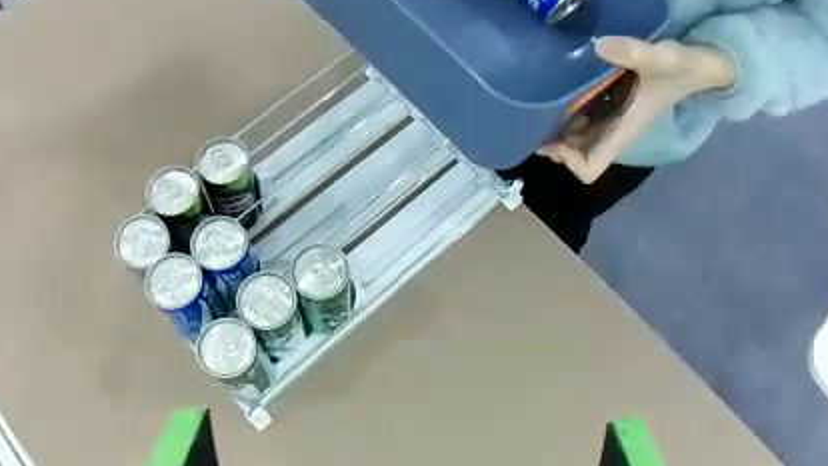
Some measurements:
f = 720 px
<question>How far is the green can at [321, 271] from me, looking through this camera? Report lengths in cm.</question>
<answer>61.6 cm.</answer>
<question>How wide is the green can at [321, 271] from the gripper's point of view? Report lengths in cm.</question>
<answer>My estimate is 4.6 cm.</answer>
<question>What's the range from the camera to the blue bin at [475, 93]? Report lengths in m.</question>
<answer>Approximately 0.499 m.</answer>
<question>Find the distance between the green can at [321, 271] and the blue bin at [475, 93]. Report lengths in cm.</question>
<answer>21.4 cm or so.</answer>
